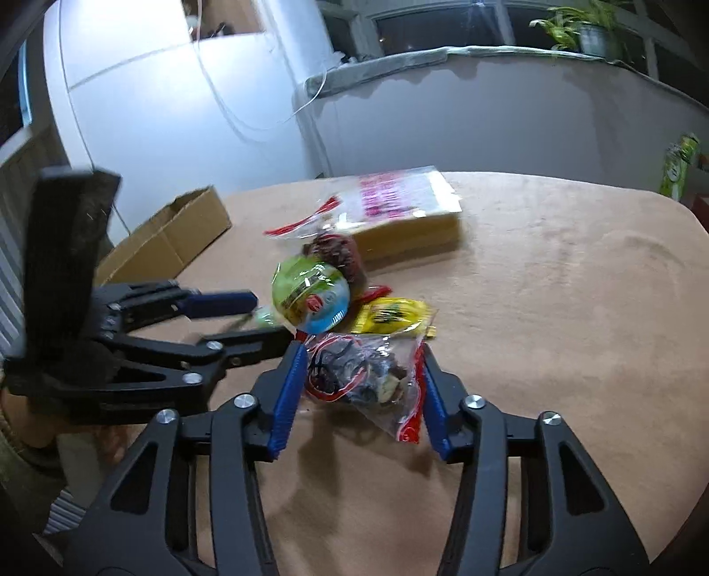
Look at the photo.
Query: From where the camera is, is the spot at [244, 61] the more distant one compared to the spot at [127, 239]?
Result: Yes.
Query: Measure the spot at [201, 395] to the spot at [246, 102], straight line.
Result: 0.710 metres.
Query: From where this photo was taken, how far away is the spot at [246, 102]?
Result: 0.546 metres.
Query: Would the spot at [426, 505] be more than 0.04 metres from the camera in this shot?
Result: Yes.
